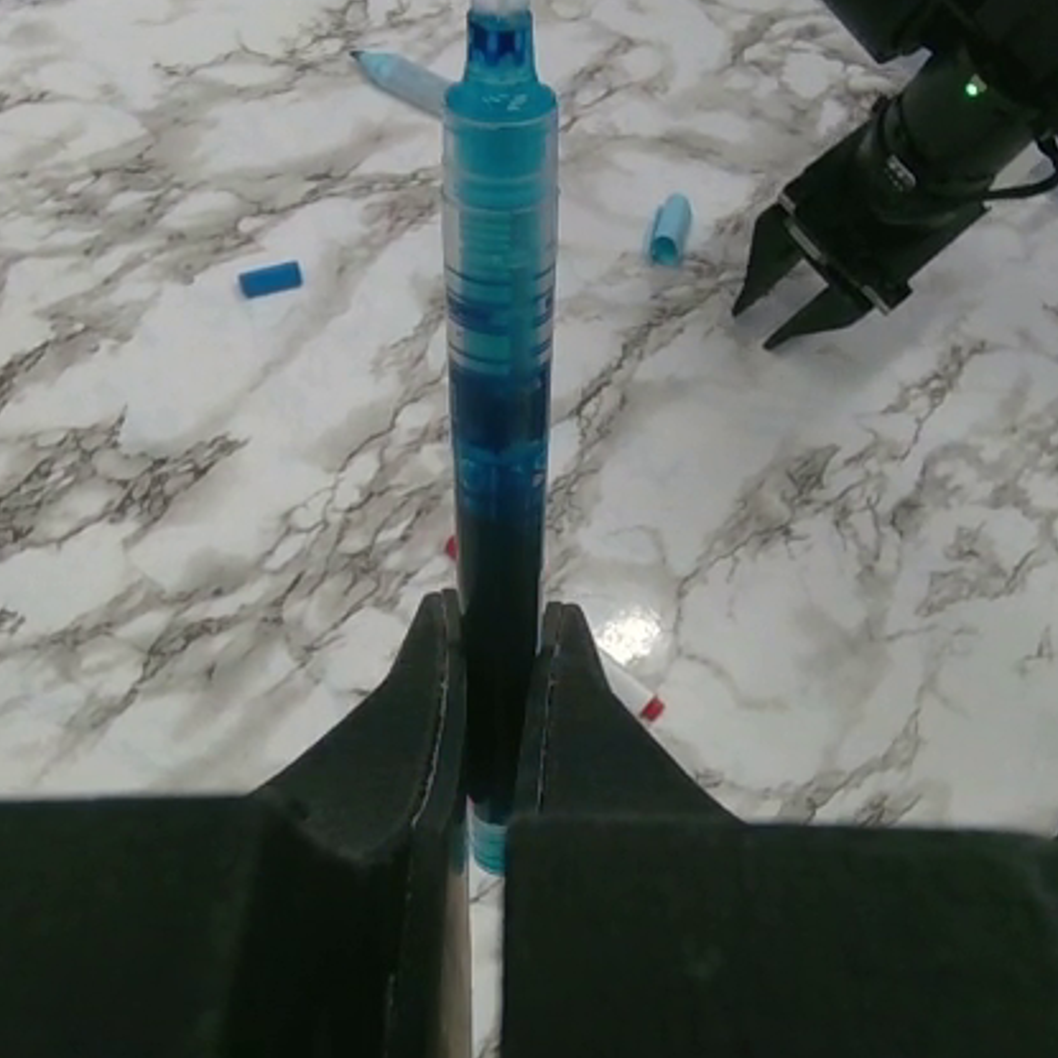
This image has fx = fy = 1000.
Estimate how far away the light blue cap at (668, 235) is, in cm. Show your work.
True size ≈ 4.0 cm
Edge pixels: (662, 262), (679, 195)
Size in the image = √((679 - 662)² + (262 - 195)²) = 69 px
Depth = focal length · true size / size in the image = 1000 · 4.0 / 69 = 58.0 cm
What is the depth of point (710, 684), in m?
0.459
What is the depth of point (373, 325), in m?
0.519
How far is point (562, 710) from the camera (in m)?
0.099
